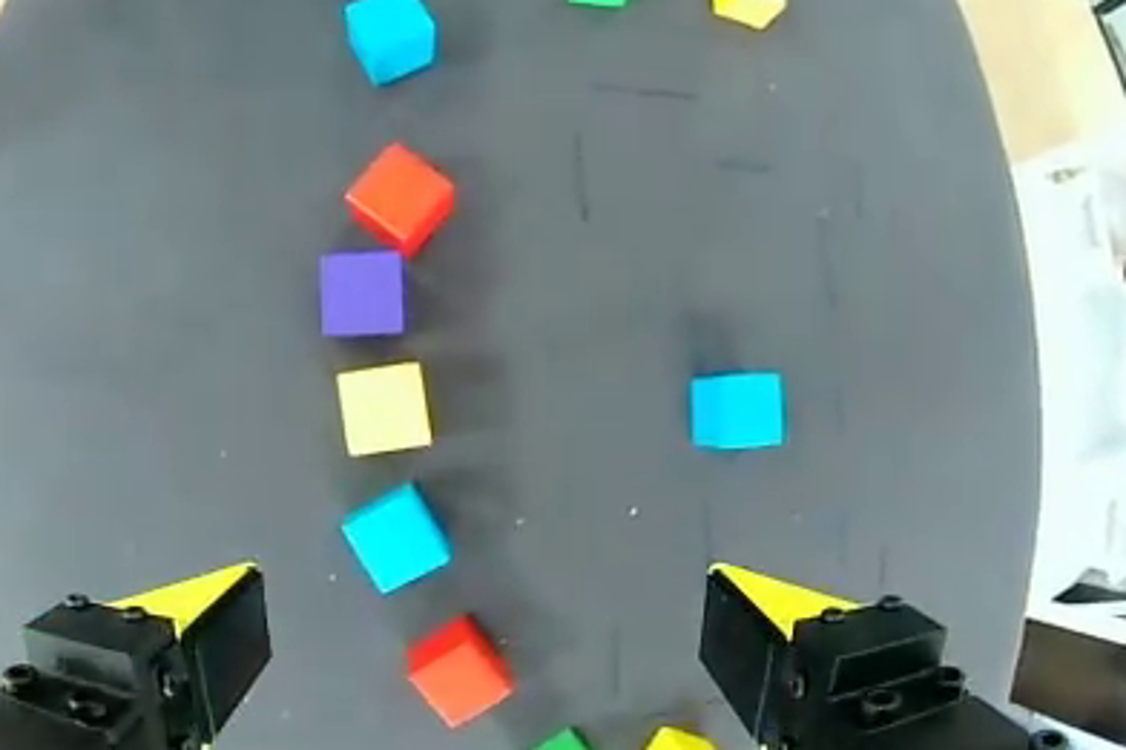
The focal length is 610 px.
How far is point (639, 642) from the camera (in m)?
0.251
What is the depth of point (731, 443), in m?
0.233
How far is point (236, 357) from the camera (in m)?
0.235
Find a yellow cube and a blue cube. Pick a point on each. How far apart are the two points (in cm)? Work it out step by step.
Yellow cube: at (383, 397), depth ≈ 21.3 cm
Blue cube: at (389, 21), depth ≈ 22.3 cm
Gap across the image ≈ 15.5 cm
Depth gap = 22.3 − 21.3 = 1.0 cm
Distance = √(gap across the image² + depth gap²) = √(15.5² + 1.0²) = 15.5 cm
